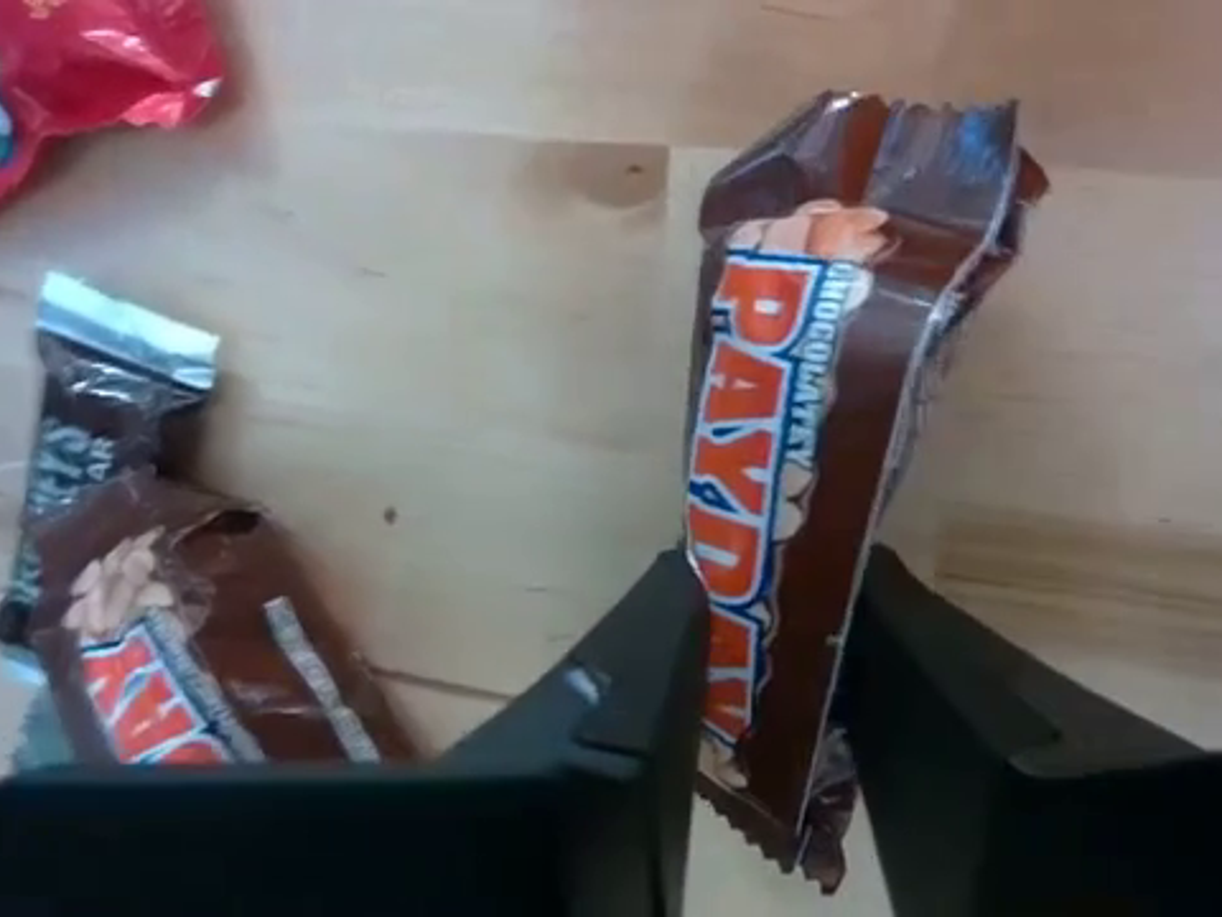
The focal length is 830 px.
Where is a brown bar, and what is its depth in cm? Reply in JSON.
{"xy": [787, 434], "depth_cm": 8.6}
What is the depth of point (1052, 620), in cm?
10.9
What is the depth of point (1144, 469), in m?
0.105
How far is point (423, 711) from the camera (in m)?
0.134
